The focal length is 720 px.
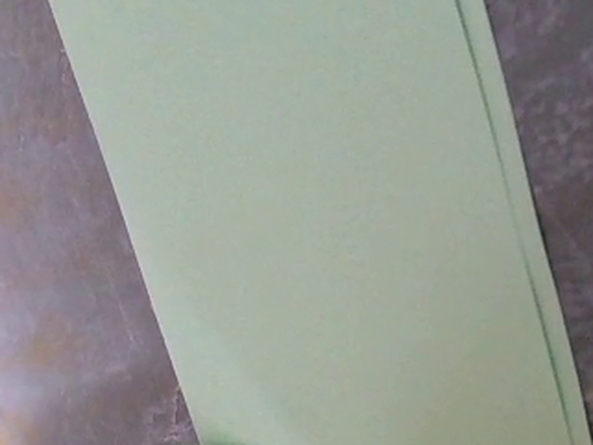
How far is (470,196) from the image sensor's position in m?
0.07

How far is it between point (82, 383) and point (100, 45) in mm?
121

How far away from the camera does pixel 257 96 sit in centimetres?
9.7

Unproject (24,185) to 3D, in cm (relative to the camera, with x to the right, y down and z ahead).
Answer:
(-7.6, -1.0, 22.0)

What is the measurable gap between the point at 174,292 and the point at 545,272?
0.09 meters

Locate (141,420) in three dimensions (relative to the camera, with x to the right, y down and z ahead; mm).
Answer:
(-38, 49, 183)

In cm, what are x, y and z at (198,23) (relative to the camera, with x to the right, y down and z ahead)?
(-1.3, -2.7, 10.7)

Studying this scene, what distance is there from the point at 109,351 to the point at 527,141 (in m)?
0.15

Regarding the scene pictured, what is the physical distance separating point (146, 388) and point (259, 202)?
0.281ft

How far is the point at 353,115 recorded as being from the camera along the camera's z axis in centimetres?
8.0

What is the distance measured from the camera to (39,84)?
0.594ft

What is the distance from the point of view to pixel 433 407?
3.12 inches

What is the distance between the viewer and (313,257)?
0.10 m

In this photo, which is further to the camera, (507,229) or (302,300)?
(302,300)

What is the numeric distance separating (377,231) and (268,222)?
0.03m

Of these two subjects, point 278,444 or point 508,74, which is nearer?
point 508,74

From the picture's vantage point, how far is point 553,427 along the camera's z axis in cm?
6.3

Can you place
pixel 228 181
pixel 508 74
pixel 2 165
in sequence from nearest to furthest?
1. pixel 508 74
2. pixel 228 181
3. pixel 2 165

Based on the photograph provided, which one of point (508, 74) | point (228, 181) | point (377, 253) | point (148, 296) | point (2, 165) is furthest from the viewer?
point (2, 165)

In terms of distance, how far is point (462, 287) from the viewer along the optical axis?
71 mm

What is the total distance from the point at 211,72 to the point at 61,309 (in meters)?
0.14

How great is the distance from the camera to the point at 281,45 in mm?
90

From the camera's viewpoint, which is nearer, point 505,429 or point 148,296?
point 505,429
